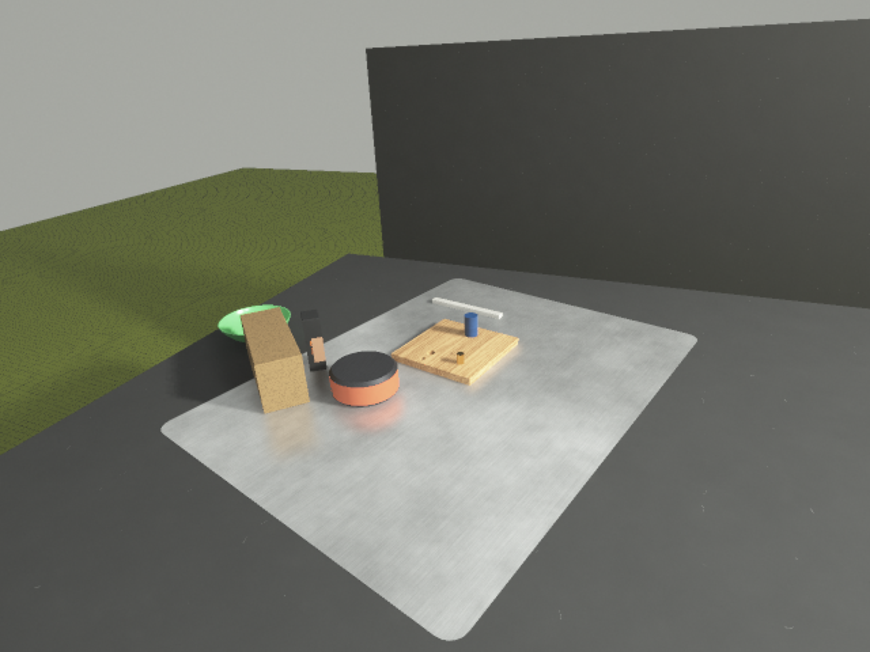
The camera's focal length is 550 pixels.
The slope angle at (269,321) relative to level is 0 deg.
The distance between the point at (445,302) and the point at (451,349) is 17 cm.
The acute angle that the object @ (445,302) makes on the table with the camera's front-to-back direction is 54 deg.
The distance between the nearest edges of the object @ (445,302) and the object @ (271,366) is 26 cm.
